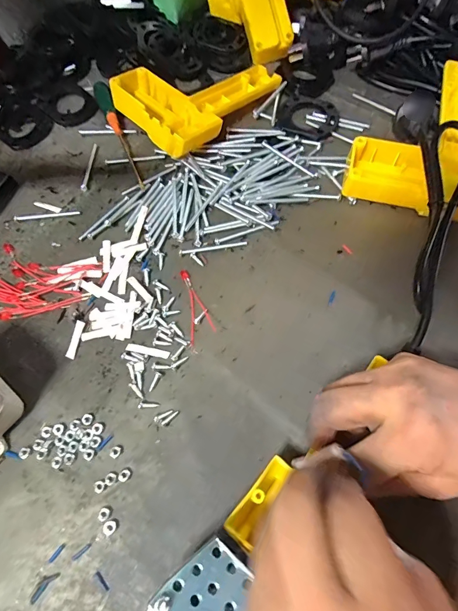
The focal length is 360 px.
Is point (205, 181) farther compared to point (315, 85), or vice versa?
point (315, 85)

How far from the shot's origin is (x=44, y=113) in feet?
1.179

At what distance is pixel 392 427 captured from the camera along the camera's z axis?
0.173 meters

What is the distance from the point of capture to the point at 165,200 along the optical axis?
312 mm

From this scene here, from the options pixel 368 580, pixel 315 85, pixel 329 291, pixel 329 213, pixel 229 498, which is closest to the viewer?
pixel 368 580

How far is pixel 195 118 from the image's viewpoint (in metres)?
0.332

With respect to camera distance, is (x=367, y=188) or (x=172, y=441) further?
(x=367, y=188)

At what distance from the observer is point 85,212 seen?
31.6cm

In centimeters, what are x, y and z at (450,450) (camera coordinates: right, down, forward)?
(10.1, 6.6, 16.2)

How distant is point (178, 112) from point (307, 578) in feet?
1.196

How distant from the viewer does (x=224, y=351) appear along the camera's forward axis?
0.260 meters

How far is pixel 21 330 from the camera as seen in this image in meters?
0.271

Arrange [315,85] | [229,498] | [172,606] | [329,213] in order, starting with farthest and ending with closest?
[315,85], [329,213], [229,498], [172,606]

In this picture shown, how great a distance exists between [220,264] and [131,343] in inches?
3.72

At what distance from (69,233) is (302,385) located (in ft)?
0.755

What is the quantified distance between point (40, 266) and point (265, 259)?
186mm

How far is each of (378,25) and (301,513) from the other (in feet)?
1.464

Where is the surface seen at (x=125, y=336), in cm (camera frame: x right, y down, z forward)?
(-7.8, 2.3, 26.6)

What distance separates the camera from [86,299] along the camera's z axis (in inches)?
11.05

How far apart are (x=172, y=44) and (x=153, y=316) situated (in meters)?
0.310

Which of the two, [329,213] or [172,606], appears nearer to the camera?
[172,606]

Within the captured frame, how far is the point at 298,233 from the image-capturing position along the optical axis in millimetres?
302

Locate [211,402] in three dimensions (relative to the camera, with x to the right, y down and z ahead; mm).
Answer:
(-12, 67, 246)
